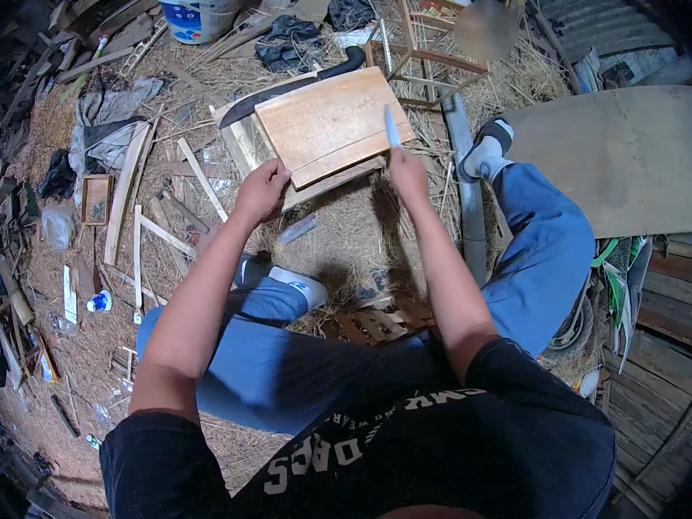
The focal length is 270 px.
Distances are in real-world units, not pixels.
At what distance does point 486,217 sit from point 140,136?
3.954 feet

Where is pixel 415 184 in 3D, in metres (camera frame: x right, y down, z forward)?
(0.125, -0.135, 0.453)

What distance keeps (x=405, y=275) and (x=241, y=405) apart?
2.121 feet

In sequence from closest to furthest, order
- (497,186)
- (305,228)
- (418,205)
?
(418,205)
(497,186)
(305,228)

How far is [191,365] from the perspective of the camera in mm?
255

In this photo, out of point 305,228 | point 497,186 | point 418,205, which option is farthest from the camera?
point 305,228

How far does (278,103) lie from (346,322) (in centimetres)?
54.6

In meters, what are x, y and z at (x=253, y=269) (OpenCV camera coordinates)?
(-0.261, 0.027, 0.725)

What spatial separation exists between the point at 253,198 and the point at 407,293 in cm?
60.3

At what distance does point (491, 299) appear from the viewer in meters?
0.44

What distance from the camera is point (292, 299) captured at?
59.9cm

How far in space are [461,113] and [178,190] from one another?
3.091 ft

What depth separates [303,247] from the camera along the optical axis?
74.0 centimetres

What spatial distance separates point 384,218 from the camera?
0.81 metres

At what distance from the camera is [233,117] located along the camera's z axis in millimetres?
454

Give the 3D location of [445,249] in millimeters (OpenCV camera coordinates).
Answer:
(155, -17, 395)

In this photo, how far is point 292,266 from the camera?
0.74 metres

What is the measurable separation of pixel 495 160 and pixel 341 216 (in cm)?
47.3

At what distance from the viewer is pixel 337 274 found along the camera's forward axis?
77.9 cm

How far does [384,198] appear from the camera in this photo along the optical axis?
78.4 centimetres

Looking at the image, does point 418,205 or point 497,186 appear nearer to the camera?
point 418,205
